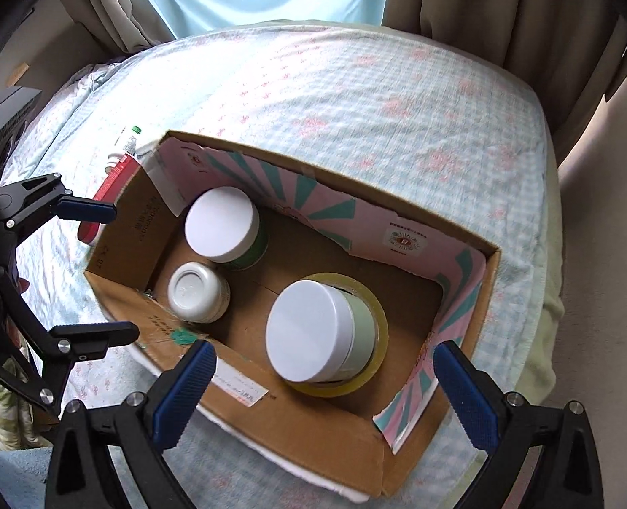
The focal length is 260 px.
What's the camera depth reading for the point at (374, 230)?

0.185 m

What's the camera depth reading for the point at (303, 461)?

0.110 m

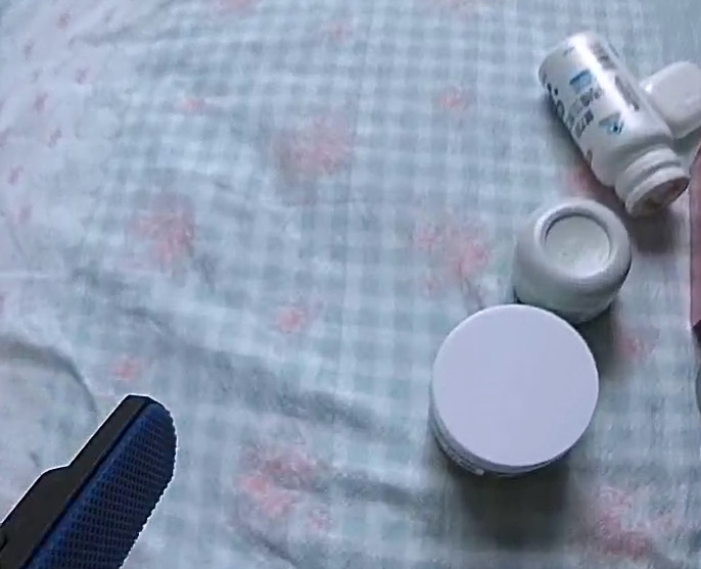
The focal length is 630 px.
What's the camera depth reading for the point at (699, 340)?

0.291 m

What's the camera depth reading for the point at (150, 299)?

0.340 m

